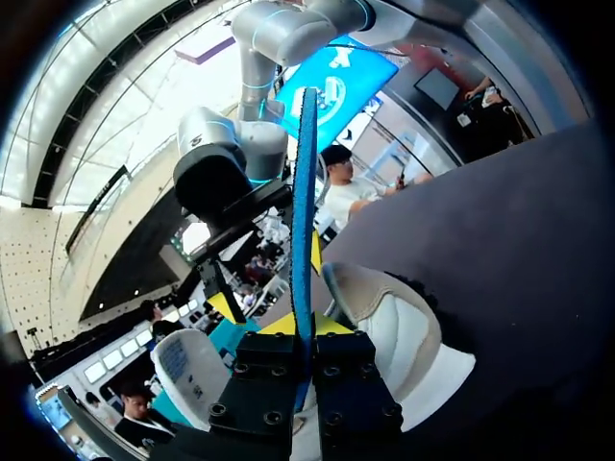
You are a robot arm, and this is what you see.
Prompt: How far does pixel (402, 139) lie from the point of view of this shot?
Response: About 215.8 cm.

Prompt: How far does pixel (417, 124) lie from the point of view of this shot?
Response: About 137.7 cm.

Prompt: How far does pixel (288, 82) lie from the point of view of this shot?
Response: About 134.8 cm.

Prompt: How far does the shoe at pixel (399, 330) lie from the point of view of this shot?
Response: About 8.9 cm.

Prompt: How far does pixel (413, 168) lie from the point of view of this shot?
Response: About 157.1 cm.

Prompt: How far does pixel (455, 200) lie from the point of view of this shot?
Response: About 25.5 cm.

